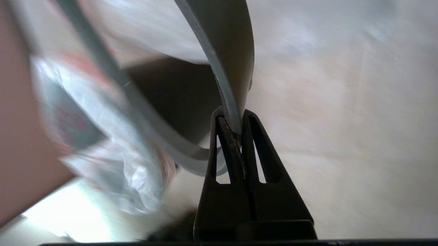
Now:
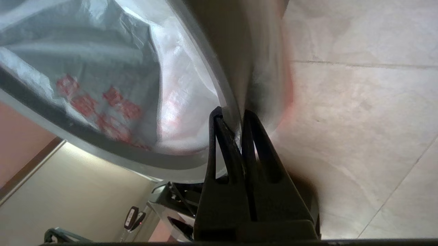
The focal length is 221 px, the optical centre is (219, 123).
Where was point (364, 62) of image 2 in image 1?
[284, 150]
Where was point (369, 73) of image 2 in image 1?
[289, 158]
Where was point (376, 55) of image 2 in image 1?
[289, 146]
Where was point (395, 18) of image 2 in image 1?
[293, 126]
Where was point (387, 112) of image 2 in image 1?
[306, 186]
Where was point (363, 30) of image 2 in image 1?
[279, 131]
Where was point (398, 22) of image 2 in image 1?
[295, 129]
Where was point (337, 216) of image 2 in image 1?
out of view
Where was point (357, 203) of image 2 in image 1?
out of view
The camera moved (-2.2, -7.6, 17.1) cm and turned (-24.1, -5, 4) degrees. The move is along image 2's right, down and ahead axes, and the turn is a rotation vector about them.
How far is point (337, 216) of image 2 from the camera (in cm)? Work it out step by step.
Match in image 1: out of view, so can't triangulate
Depth by eye ≈ 72.1 cm
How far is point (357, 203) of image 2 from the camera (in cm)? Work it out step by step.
Match in image 1: out of view, so can't triangulate
Depth by eye ≈ 62.5 cm
